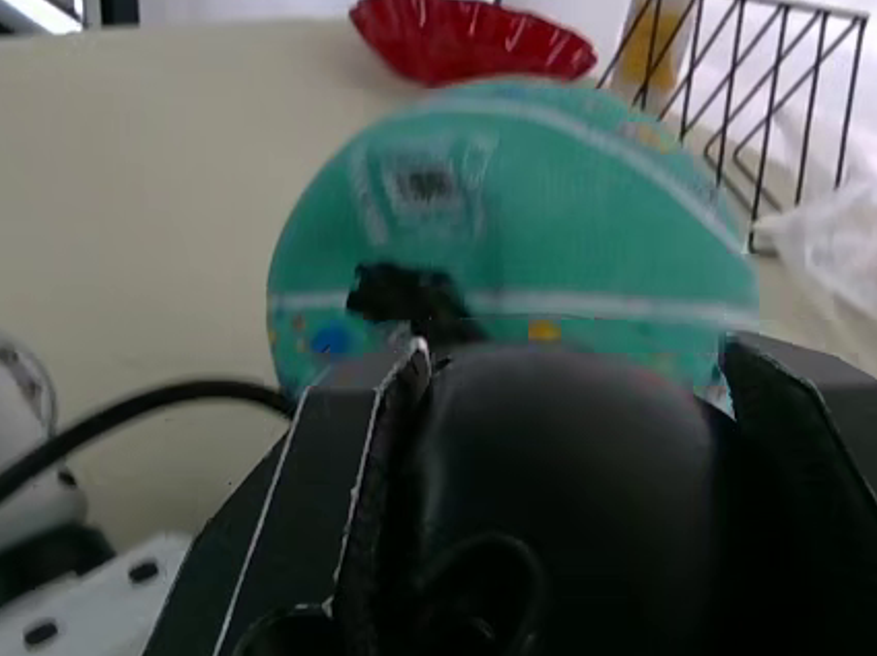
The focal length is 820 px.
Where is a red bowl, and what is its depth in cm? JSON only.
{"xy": [465, 34], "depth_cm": 88.1}
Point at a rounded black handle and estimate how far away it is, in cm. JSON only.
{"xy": [566, 547], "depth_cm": 6.6}
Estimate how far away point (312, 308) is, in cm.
26.9
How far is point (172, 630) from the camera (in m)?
0.058
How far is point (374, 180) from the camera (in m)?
0.248
